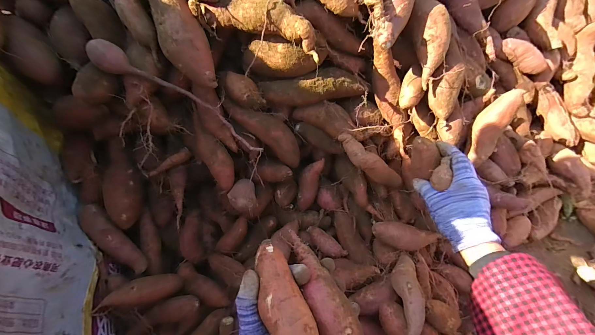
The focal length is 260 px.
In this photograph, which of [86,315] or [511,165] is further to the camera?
[511,165]

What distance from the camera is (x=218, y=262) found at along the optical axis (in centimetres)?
42.7

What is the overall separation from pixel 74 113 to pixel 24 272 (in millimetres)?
249

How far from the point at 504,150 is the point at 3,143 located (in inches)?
30.06

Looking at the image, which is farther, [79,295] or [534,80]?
[534,80]

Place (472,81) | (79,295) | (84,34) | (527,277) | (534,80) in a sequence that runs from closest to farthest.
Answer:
(527,277)
(79,295)
(84,34)
(472,81)
(534,80)

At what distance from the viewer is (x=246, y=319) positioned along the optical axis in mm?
257

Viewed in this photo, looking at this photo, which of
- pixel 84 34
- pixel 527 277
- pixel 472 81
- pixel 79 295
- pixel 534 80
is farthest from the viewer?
pixel 534 80

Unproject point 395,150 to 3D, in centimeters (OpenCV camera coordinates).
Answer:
(19.0, -3.3, 50.5)

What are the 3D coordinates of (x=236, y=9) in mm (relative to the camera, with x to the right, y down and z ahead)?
(-91, -234, 384)

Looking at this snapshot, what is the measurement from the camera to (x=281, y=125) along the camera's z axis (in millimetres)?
447

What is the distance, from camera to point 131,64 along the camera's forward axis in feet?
1.241

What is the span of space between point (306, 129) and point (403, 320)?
1.091 feet

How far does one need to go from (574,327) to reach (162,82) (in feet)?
1.799

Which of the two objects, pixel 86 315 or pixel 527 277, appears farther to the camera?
pixel 86 315

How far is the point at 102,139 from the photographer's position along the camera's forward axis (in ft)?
1.506

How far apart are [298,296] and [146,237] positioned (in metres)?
0.334

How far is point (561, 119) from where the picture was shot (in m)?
0.531

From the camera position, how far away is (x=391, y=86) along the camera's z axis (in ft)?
1.459

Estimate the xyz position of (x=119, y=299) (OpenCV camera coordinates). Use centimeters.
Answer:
(-26.3, 19.5, 38.4)

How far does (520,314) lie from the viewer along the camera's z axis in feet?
0.844

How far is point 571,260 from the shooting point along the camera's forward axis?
491mm

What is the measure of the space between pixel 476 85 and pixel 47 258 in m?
0.706
